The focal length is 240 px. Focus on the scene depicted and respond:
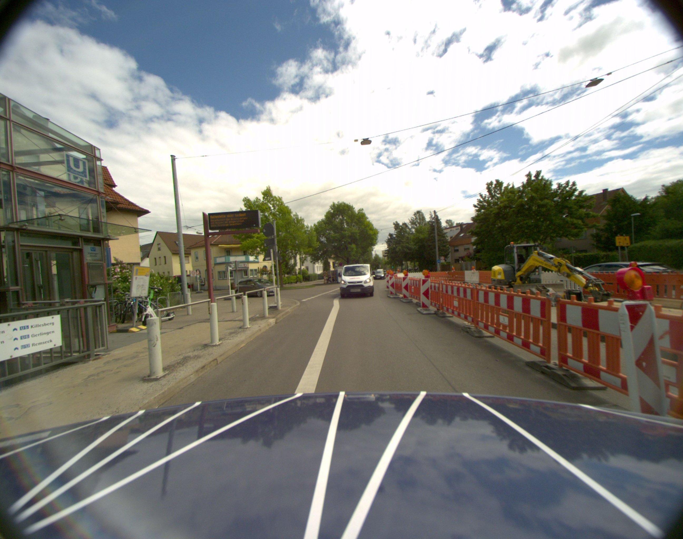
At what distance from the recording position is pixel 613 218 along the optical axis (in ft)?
92.7

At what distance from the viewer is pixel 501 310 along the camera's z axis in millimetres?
4401

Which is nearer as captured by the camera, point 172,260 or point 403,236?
point 172,260

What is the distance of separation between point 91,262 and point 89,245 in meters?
0.45

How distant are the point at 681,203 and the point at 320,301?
47.6 m

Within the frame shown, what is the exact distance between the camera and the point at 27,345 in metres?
3.46

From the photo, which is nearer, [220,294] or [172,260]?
[220,294]

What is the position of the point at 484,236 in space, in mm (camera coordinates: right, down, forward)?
(17577, -4453, 29723)

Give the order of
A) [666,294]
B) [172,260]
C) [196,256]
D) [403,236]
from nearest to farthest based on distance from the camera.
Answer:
1. [666,294]
2. [196,256]
3. [172,260]
4. [403,236]

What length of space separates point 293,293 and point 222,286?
2005 cm

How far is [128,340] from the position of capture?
19.7 ft

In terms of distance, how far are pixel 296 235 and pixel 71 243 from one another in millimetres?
21635

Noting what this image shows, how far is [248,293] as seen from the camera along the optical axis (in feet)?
63.5

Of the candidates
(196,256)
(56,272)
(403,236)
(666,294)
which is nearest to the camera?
(56,272)

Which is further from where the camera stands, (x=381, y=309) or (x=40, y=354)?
(x=381, y=309)

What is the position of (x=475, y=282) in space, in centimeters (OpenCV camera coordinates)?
(1082, 87, 1956)

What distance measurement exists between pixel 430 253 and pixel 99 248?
53727mm

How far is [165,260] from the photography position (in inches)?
1767

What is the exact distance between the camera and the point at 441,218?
53.4 m

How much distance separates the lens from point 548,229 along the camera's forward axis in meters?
22.3

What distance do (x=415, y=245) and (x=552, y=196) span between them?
35032 millimetres

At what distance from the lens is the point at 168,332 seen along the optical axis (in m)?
6.84

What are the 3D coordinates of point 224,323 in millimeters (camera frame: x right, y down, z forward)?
(-3891, 1688, 7876)
